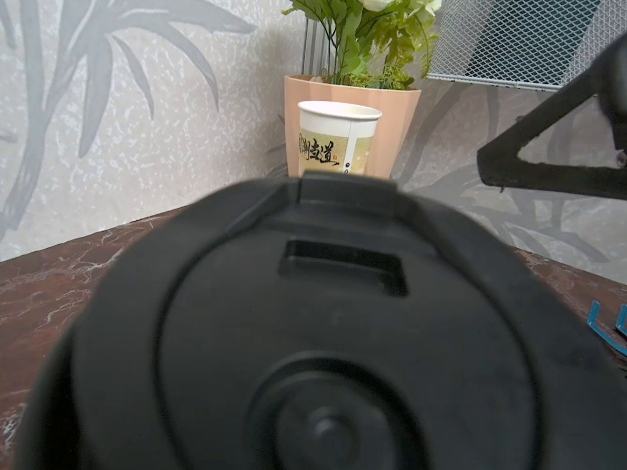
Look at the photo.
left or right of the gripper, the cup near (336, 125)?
right

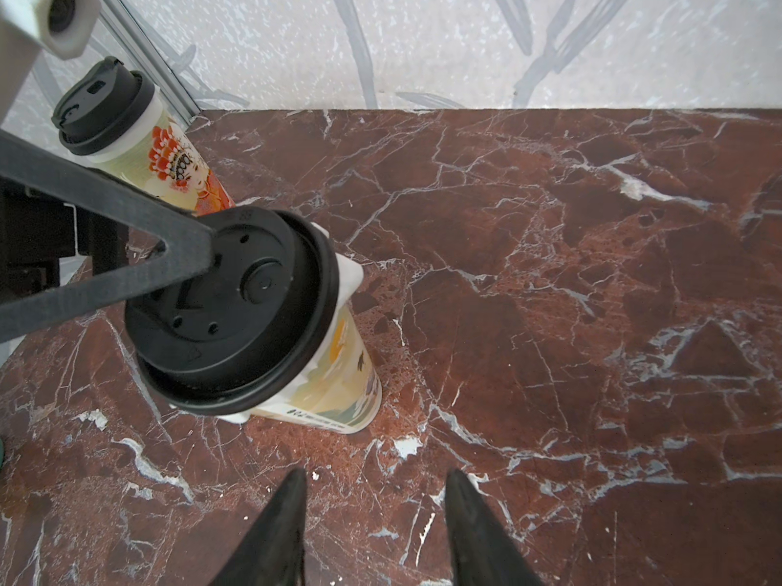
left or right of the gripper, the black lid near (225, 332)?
left

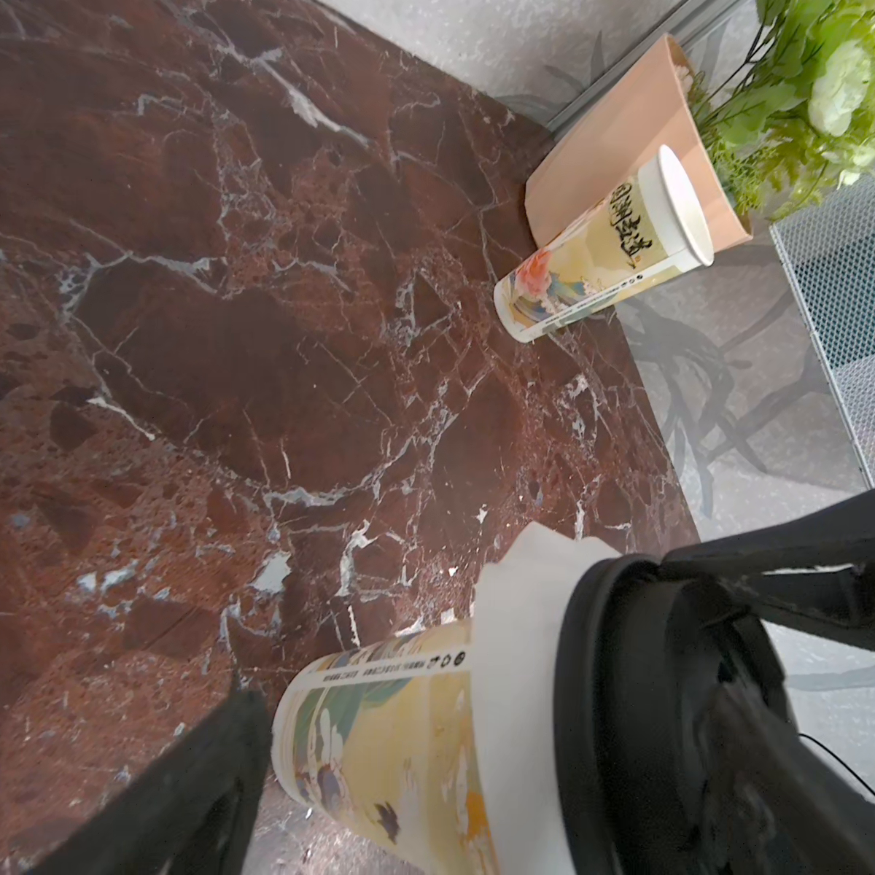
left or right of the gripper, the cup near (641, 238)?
right

